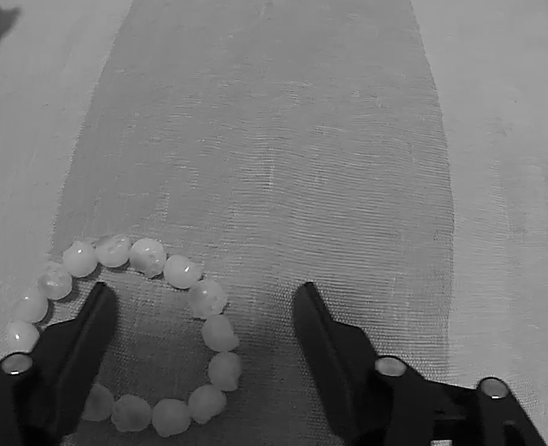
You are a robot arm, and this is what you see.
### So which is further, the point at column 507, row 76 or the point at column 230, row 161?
the point at column 507, row 76

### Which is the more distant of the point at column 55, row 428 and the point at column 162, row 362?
the point at column 162, row 362

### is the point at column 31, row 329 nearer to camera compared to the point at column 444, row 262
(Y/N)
Y

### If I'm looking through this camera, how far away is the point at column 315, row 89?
~5.8 inches

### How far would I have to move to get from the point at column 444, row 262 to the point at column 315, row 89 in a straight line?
~3.3 inches

